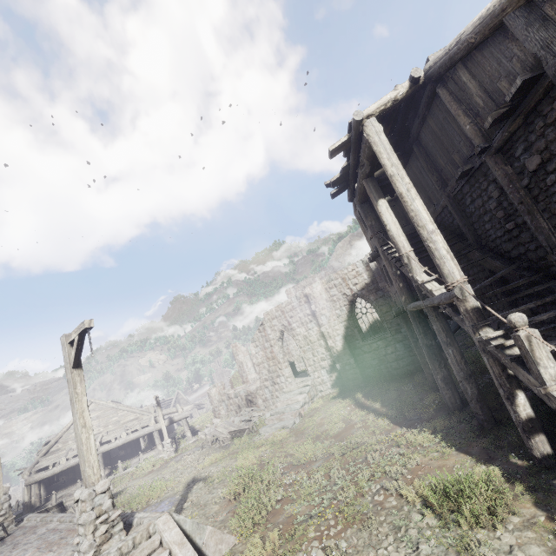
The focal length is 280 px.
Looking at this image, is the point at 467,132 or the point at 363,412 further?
the point at 363,412

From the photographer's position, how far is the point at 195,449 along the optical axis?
2084cm

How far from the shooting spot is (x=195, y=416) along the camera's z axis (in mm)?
47844

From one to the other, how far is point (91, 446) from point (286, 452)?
9.92m

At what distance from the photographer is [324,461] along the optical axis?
9859 millimetres

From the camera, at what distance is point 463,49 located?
6195 mm

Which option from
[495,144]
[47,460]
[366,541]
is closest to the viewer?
[366,541]

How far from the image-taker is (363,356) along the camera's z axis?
18188mm

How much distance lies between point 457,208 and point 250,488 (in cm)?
1151

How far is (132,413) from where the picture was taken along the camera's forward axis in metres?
25.7

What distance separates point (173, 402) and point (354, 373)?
42414 millimetres

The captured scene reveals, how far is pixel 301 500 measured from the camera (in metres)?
7.61

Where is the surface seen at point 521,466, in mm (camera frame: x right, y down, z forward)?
(5088, 3945, 5805)

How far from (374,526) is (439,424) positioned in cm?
485

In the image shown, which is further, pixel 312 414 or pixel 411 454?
pixel 312 414

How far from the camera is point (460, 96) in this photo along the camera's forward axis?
7.02m

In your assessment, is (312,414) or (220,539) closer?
(220,539)

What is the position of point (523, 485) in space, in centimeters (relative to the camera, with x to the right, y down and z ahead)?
(469, 396, 531)

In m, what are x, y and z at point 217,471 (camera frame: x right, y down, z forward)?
(-2.80, 8.97, 12.91)

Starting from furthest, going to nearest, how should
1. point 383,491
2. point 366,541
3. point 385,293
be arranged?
point 385,293, point 383,491, point 366,541

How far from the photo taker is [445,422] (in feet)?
29.3

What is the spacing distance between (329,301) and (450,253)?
13119mm

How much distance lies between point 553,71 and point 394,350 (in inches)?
589
